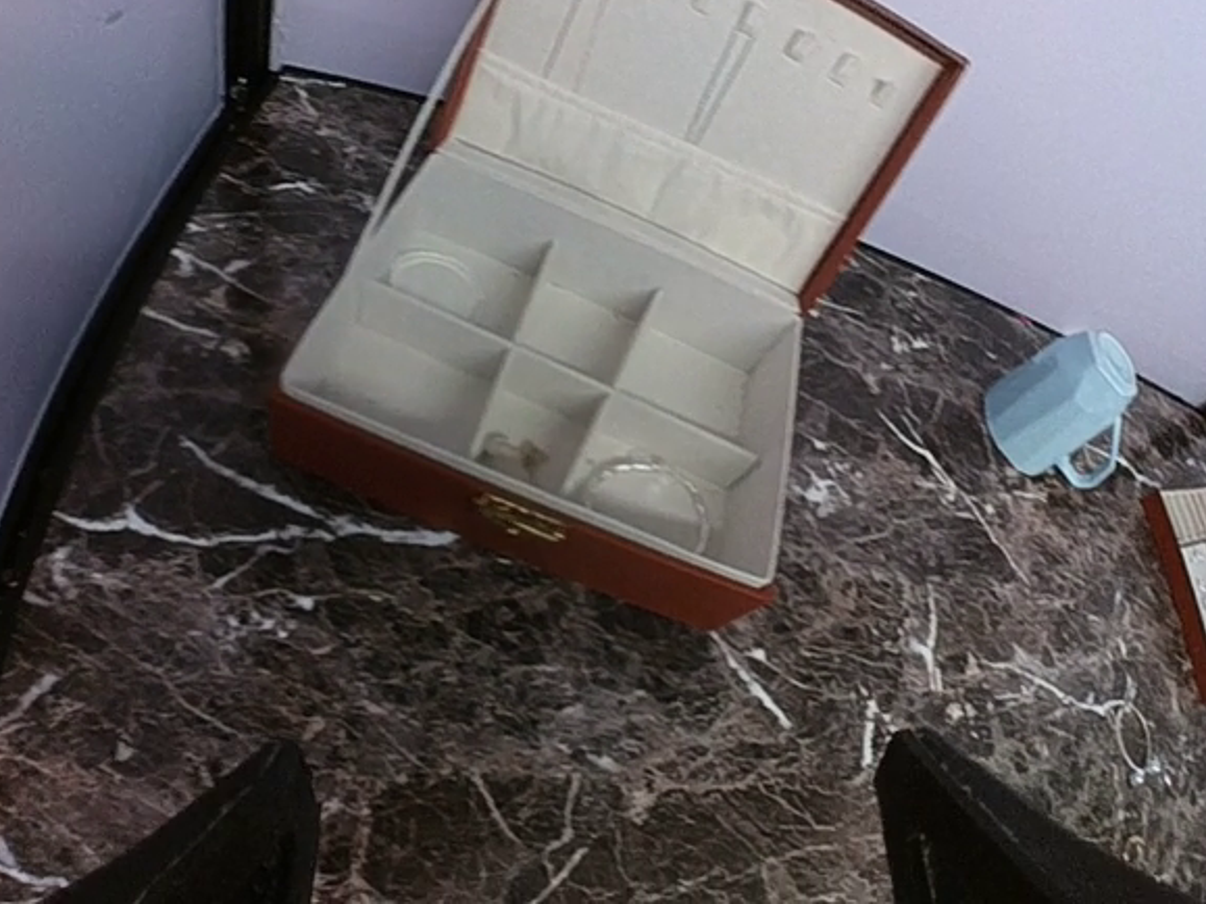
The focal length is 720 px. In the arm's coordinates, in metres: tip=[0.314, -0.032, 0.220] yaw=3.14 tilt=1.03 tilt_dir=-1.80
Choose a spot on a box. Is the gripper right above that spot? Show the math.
Box: at (548, 361)
Spot straight below the gripper: (417, 801)
Gap right in the picture ≈ 0.041 m
Gap up in the picture ≈ 0.201 m
Picture right, in the arm's axes = (cos(yaw), sin(yaw)) = (cos(3.14), sin(3.14)) = (-1.000, 0.002)
Picture up, in the arm's axes = (-sin(yaw), cos(yaw)) = (-0.002, -1.000)
Move = gap right × picture right + gap up × picture up = 0.041 × (-1.000, 0.002) + 0.201 × (-0.002, -1.000) = (-0.041, -0.201) m
Target = tip + move = (0.314, -0.032) + (-0.041, -0.201) = (0.273, -0.233) m
Distance to move = √((-0.041)² + (-0.201)²) = 0.205 m
Lined up (within 0.02 m)? 0.205 ≥ 0.02, so no
